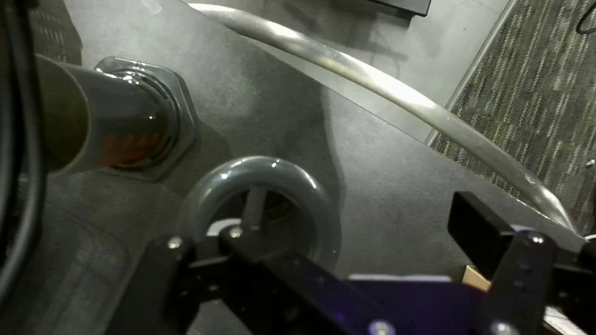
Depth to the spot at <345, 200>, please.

0.304 metres

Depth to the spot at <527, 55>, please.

1.194 metres

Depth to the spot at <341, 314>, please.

0.072 metres

